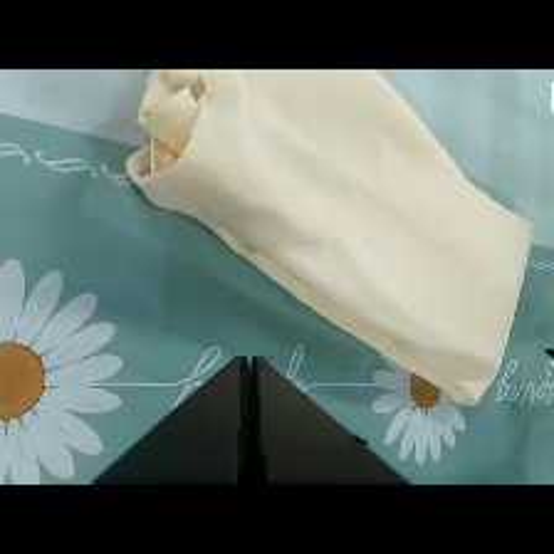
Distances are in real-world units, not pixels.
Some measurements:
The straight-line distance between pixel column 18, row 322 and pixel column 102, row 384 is 55mm.
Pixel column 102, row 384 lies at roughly 316mm from the camera.
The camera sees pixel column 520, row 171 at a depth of 546mm.
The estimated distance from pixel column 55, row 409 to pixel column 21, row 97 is 158mm.
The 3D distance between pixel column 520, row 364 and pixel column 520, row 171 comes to 177mm.
